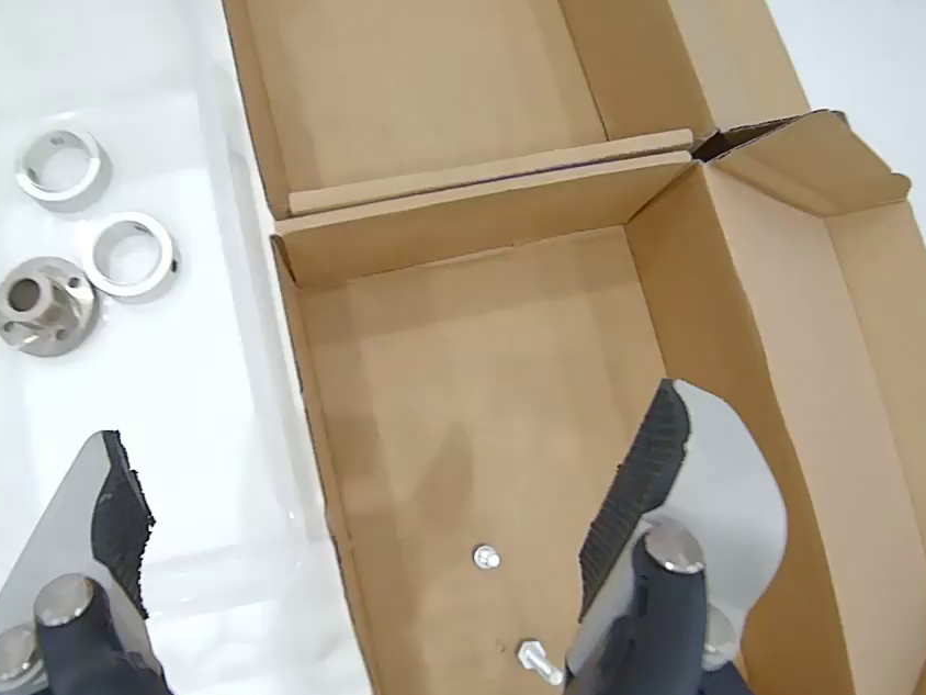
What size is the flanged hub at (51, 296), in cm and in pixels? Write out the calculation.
True size ≈ 5.5 cm
Opposite edges: (23, 351), (69, 261)
Apparent size = sqrt((69 - 23)^2 + (351 - 261)^2) = 101 px
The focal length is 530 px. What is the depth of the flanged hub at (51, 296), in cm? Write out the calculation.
Distance = focal length * true size / apparent size = 530 * 5.5 / 101 = 28.9 cm
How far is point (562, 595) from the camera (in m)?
0.287
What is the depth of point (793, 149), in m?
0.267
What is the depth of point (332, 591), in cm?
28.5
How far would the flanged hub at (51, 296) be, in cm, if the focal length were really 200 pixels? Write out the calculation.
Distance = focal length * true size / apparent size = 200 * 5.5 / 101 = 10.9 cm
